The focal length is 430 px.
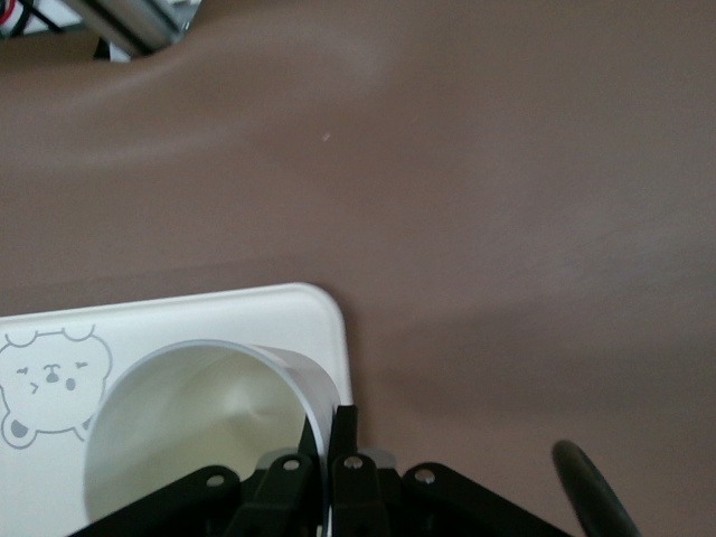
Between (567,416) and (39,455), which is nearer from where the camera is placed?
(567,416)

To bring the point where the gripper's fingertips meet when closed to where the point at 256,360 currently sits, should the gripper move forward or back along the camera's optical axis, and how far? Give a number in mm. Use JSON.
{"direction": "forward", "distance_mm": 38}

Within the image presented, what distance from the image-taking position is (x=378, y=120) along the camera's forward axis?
308 mm

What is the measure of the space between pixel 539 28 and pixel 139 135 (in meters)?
0.305

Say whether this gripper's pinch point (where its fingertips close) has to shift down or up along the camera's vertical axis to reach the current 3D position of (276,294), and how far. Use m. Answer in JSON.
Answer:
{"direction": "up", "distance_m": 0.042}

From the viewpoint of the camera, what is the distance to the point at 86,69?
34.4cm

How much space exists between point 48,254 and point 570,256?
0.391 m

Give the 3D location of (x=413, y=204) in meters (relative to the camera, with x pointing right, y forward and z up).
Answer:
(0.036, 0.301, 0.046)

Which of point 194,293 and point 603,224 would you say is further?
point 194,293

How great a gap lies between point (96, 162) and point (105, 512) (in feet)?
0.948

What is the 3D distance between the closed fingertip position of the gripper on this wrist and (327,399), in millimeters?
10

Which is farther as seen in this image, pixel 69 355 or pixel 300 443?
pixel 69 355

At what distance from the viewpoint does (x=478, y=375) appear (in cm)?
28.9

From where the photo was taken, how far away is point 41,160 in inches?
13.63

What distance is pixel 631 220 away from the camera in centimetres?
28.1

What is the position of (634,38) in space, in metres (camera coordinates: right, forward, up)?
(0.183, 0.287, 0.155)

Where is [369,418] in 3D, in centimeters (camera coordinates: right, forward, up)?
(0.6, 29.7, -10.2)

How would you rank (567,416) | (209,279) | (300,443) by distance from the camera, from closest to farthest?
(300,443)
(567,416)
(209,279)

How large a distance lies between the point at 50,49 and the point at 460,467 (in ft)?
1.475

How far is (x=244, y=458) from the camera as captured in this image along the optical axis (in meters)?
0.198

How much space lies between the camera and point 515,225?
0.955ft

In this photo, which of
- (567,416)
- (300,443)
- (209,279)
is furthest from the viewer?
(209,279)

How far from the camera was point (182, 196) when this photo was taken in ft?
1.072

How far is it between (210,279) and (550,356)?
0.244 metres

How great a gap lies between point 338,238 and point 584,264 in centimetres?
16.6

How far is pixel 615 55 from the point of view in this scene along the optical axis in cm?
28.8

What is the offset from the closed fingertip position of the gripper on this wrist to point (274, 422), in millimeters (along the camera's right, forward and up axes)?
(-30, 40, -12)
